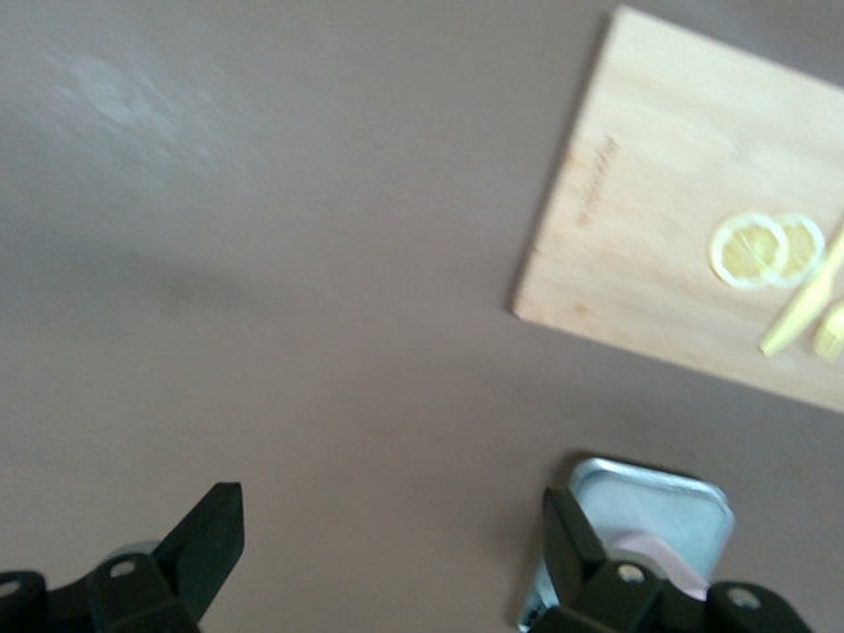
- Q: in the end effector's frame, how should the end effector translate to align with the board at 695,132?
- 0.220 meters right and 0.189 meters up, then it's aligned.
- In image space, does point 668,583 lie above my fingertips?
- No.
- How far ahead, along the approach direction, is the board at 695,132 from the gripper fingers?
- Still 0.250 meters.
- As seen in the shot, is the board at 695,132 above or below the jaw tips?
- The board at 695,132 appears above the jaw tips in the shot.
